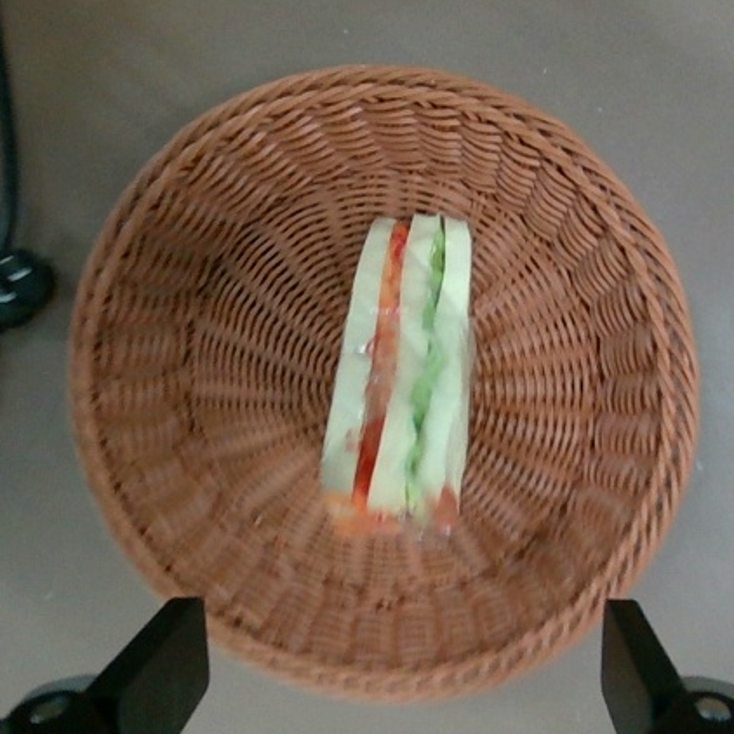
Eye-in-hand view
which one closer to gripper, the sandwich or the basket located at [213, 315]?
Answer:
sandwich
